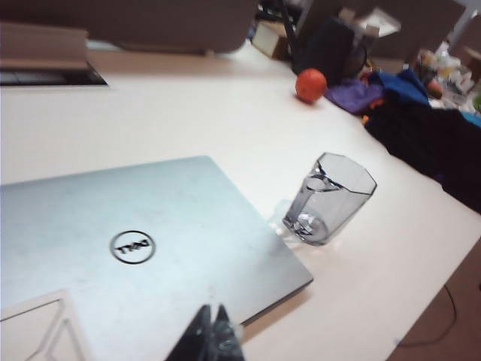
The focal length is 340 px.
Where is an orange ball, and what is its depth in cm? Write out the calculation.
Location: (311, 84)
Endpoints: (297, 78), (324, 92)
Apparent span = √((324 - 297)² + (92 - 78)²) = 30 px
Real span ≈ 7.5 cm
Distance from the camera = focal length · real span / apparent span = 340 · 7.5 / 30 = 85.0 cm
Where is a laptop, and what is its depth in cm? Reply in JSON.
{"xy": [146, 244], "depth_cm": 33.4}
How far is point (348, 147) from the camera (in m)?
0.73
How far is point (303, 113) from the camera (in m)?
0.79
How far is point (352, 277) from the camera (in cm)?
43.1
